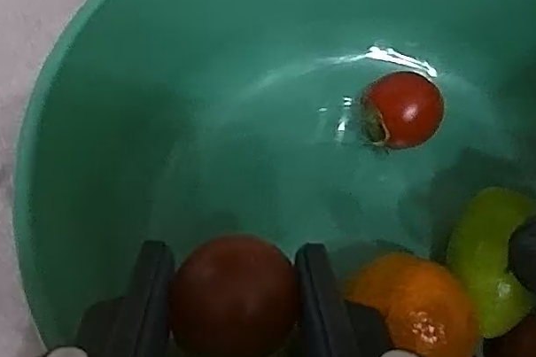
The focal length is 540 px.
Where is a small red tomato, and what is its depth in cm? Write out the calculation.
Location: (403, 109)
Opposite edges: (401, 71), (401, 149)
Span in pixels = 149 - 71 = 78 px
Physical span ≈ 2.9 cm
Depth = focal length * physical span / span in pixels = 540 * 2.9 / 78 = 20.1 cm
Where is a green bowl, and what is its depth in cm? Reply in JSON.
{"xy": [60, 95], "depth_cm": 13.8}
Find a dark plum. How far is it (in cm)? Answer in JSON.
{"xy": [535, 352], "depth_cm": 14.0}
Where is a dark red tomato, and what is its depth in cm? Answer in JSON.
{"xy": [233, 301], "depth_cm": 10.3}
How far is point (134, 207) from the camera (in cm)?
17.5
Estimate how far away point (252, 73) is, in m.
0.21
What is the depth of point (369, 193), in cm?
19.7
